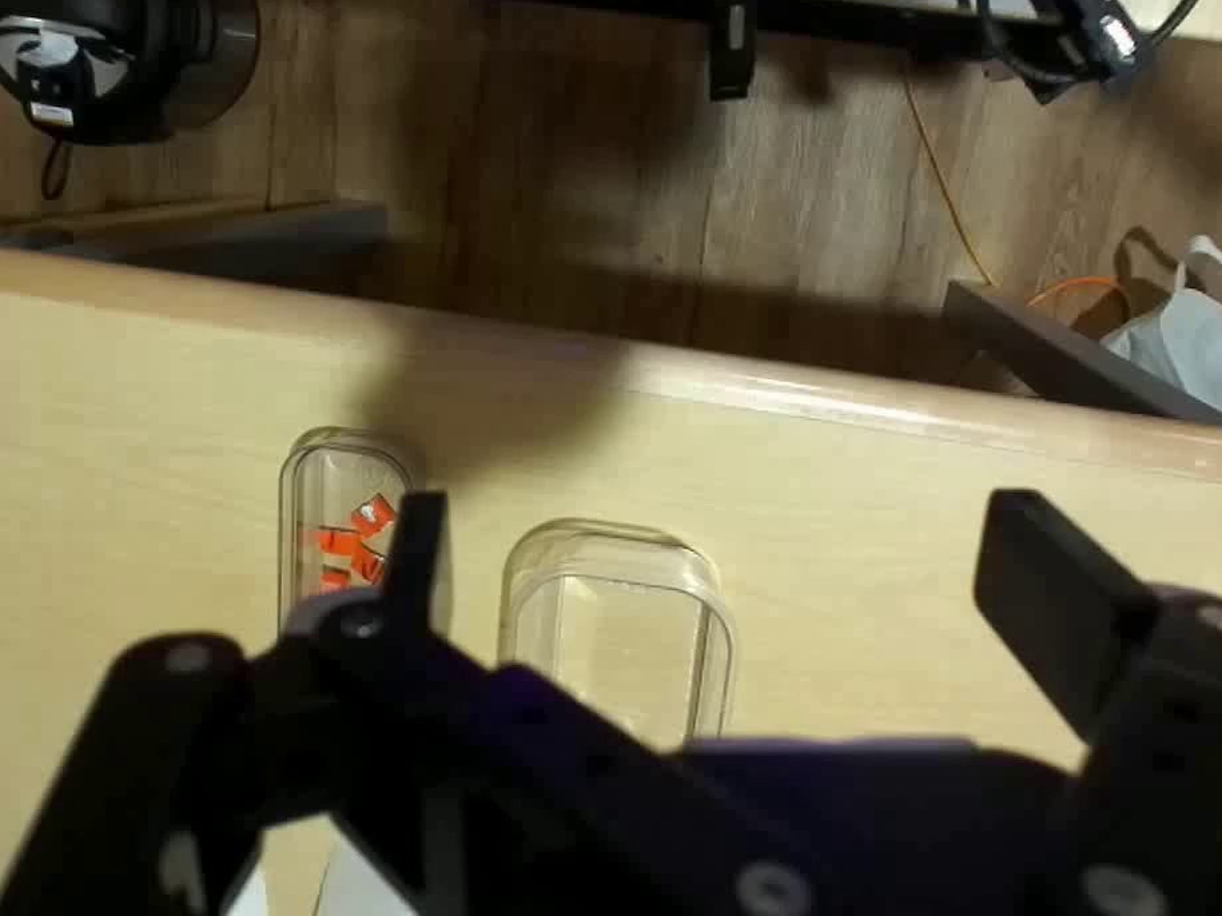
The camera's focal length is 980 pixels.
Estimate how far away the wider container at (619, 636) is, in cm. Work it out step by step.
Physical span ≈ 15.2 cm
Opposite edges: (499, 613), (734, 647)
Span in the image = √((734 - 499)² + (647 - 613)²) = 237 px
Distance = focal length × physical span / span in the image = 980 × 15.2 / 237 = 62.9 cm
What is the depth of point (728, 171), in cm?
126.8
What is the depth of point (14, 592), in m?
0.714
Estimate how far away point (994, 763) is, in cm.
9.5
